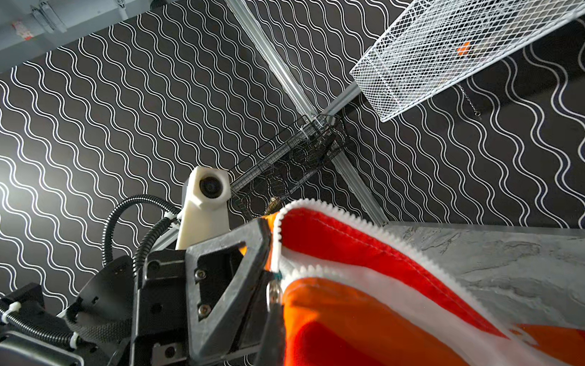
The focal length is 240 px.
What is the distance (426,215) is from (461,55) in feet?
1.650

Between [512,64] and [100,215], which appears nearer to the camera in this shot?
[512,64]

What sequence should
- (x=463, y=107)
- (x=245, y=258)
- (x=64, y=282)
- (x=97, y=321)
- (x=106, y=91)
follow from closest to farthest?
(x=245, y=258)
(x=97, y=321)
(x=463, y=107)
(x=64, y=282)
(x=106, y=91)

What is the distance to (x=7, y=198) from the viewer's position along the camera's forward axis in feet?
1.800

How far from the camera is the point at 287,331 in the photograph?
0.339 ft

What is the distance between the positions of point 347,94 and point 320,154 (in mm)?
164

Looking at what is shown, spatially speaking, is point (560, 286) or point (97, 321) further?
point (560, 286)

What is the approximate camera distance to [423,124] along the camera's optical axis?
0.548m

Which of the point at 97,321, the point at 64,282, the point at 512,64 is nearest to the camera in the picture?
the point at 97,321

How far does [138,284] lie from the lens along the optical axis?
160mm

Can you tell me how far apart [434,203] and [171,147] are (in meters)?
0.733

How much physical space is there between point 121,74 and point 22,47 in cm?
191.4

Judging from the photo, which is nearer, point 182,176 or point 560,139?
point 560,139

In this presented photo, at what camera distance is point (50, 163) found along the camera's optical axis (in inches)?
22.91

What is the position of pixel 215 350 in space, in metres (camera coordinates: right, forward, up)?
(-0.043, 0.136, -0.087)

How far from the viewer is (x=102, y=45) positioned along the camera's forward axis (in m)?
0.646

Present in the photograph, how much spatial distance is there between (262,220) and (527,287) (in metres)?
0.453

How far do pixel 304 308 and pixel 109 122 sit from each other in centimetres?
75.1

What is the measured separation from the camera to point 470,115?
45.8 cm

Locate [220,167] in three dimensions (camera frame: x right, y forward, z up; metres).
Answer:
(-0.219, 0.720, 0.045)

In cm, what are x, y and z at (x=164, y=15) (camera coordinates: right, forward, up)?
(-38.8, 71.0, 47.4)

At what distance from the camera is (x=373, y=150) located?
72.5 centimetres

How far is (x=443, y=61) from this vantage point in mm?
305
